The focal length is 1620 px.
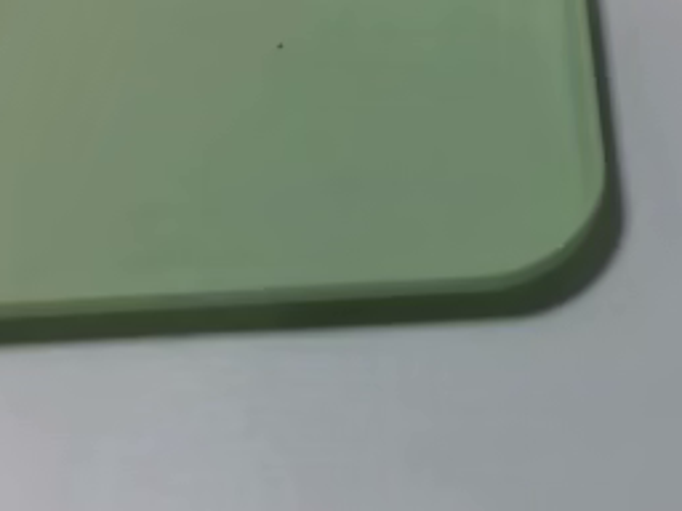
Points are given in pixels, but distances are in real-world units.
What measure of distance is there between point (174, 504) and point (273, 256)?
68 mm

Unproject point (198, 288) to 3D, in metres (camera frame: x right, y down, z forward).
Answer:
(-0.034, 0.008, 0.397)

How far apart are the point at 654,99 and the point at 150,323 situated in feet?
0.476

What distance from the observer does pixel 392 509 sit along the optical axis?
373 mm

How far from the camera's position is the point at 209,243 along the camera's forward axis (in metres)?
0.413

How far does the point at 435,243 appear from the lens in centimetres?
40.7

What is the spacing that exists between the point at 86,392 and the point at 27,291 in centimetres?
3.2

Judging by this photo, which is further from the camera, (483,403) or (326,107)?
(326,107)

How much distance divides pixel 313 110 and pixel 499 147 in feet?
0.168

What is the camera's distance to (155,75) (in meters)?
0.444

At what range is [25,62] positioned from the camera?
45.1cm

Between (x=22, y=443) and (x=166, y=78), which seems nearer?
(x=22, y=443)

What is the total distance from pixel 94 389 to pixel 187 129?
78mm

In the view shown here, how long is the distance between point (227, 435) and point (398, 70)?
11.4 cm

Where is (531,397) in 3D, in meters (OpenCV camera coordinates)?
(0.045, 0.034, 0.385)

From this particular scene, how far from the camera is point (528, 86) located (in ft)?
1.414

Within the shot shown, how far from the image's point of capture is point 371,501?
374 mm

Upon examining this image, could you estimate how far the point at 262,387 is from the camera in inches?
15.49

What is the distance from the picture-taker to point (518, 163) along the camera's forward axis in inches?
16.44

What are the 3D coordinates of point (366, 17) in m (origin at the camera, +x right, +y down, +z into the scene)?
(0.007, -0.066, 0.449)

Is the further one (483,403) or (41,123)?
(41,123)
